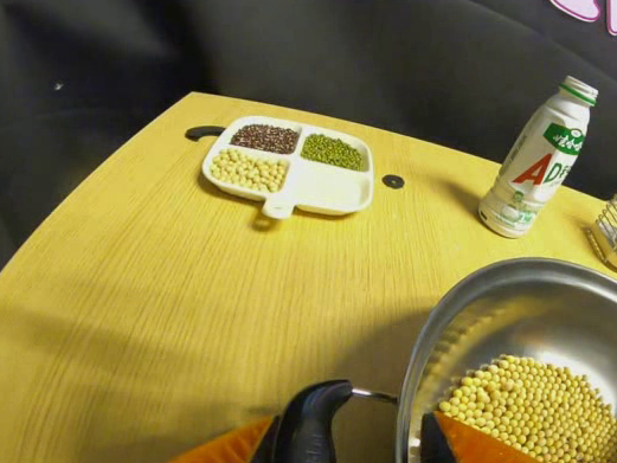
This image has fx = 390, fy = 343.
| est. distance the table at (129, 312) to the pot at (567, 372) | 30.3 cm |
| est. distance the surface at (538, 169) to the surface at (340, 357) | 27.7 cm |
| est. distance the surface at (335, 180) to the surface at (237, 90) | 29.1 cm |
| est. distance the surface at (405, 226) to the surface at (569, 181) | 53.5 cm |
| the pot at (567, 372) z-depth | 21.1 cm |
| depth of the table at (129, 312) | 20.5 cm |
